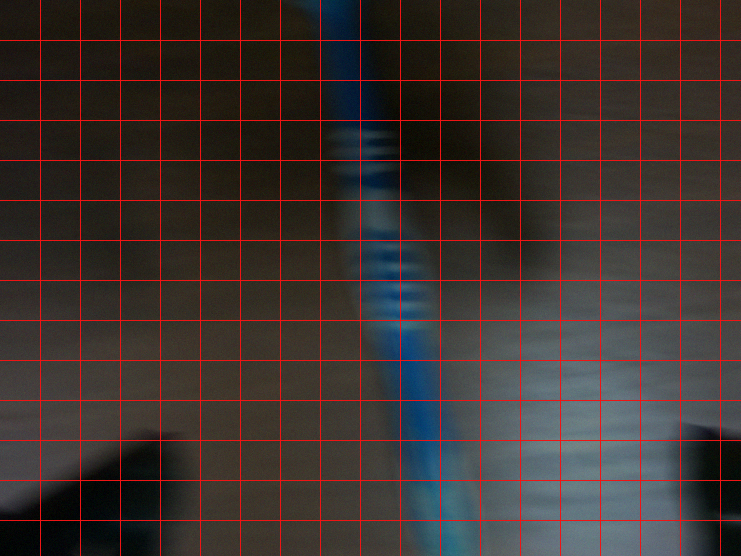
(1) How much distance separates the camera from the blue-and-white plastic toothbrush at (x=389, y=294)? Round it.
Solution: 0.12 m.
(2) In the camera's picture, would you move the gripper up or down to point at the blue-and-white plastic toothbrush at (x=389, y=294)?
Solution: Up.
